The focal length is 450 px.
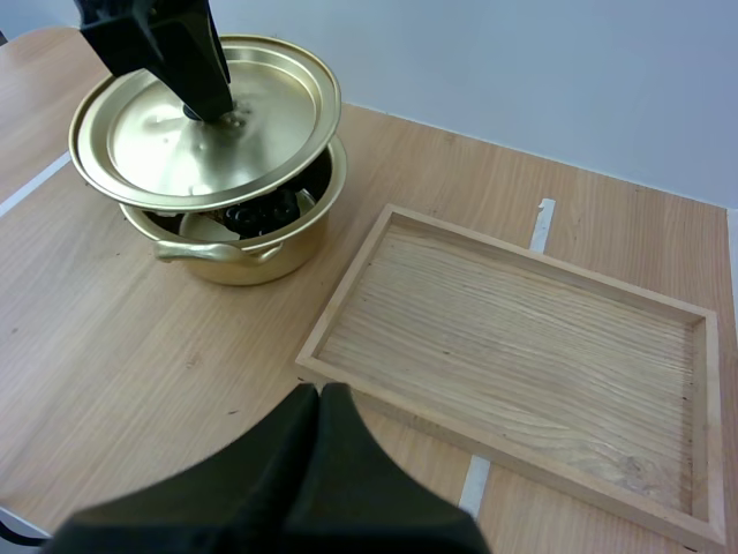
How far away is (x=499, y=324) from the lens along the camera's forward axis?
32.8 centimetres

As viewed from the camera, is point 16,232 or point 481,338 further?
point 16,232

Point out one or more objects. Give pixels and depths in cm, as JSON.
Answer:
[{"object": "flat wooden tray", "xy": [519, 346], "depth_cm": 31.9}]

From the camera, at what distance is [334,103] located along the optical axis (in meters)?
0.292

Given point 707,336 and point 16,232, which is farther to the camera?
point 16,232

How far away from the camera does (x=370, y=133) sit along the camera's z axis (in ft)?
1.528

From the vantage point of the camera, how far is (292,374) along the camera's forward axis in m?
0.311

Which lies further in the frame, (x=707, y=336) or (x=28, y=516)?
(x=707, y=336)

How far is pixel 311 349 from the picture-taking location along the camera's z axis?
29.6 centimetres

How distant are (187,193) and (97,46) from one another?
0.352ft

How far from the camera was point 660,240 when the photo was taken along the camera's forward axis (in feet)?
1.284

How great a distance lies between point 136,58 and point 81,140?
0.448ft

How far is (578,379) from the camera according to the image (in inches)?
12.03

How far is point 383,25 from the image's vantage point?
41.3cm

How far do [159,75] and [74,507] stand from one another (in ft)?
0.816

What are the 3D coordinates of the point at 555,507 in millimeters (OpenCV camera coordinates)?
(110, 136, 266)

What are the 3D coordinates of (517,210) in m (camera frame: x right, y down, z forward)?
(0.133, -0.065, 0.407)

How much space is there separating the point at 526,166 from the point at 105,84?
363 mm
